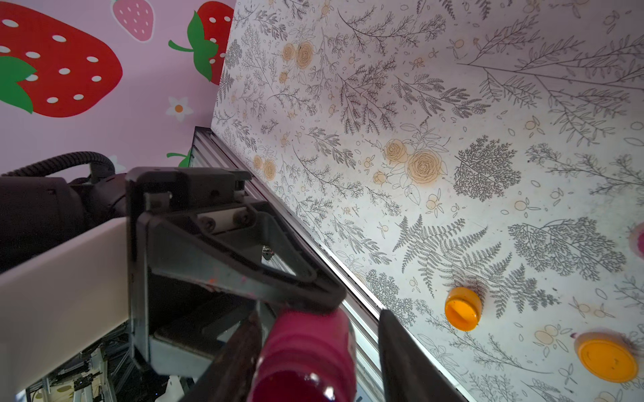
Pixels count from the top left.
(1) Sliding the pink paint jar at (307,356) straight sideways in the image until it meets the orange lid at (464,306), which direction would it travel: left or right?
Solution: right
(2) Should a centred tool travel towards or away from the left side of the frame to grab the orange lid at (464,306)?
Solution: away from
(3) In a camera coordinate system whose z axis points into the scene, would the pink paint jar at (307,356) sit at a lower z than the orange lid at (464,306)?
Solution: yes
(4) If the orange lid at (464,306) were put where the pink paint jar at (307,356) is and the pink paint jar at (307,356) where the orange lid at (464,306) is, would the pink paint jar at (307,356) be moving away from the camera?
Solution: yes
